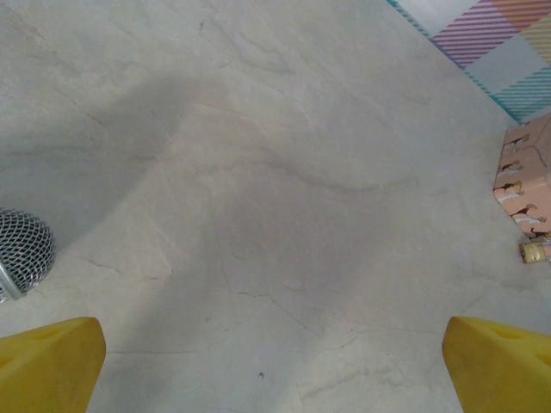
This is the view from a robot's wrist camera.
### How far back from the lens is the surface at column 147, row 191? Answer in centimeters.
Around 25.0 cm.

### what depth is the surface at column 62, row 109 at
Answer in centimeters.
Around 23.5 cm.

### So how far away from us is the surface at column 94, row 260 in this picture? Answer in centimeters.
Around 22.1 cm.

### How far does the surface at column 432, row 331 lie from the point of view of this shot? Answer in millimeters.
Around 365 mm.

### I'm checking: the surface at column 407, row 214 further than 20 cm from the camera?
Yep.

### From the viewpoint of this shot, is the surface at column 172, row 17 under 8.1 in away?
Nope.

